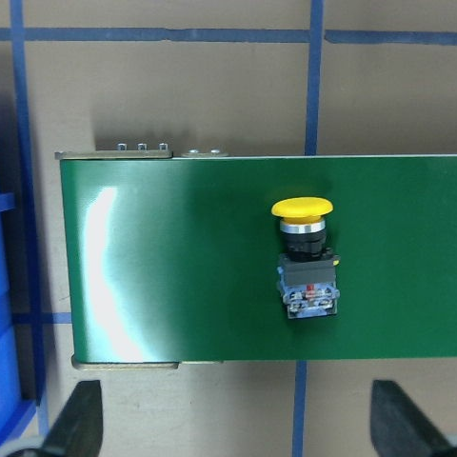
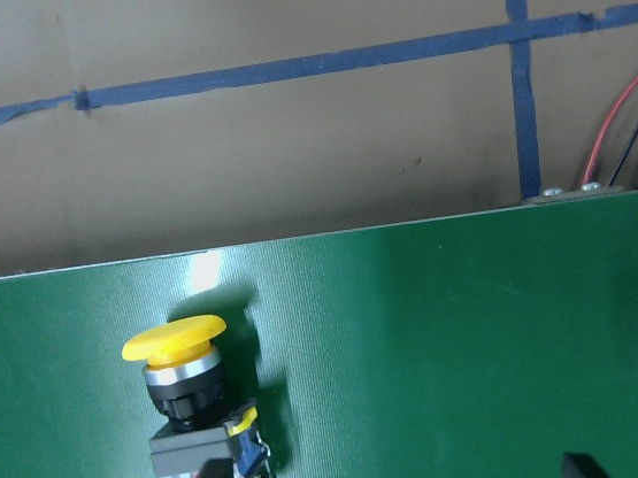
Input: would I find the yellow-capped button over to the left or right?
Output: left
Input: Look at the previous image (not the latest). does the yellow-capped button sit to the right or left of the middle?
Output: right
